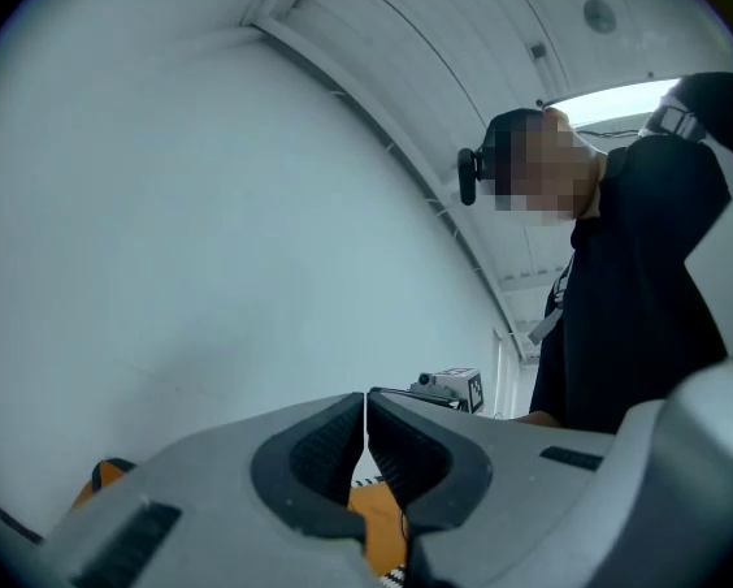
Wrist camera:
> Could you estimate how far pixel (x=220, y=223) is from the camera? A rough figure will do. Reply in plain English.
Maybe 0.5 m.
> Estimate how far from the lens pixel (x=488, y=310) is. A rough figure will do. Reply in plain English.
Approximately 2.5 m.
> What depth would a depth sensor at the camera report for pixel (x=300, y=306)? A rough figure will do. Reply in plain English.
Its depth is about 0.7 m.
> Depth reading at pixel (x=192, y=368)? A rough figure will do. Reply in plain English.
Somewhere near 0.4 m.
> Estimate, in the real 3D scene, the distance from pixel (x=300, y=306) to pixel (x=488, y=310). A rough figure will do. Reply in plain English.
Estimated: 2.6 m.
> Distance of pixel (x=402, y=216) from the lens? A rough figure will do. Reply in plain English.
Somewhere near 1.3 m.
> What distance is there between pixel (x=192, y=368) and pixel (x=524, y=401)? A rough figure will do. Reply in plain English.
roughly 5.9 m
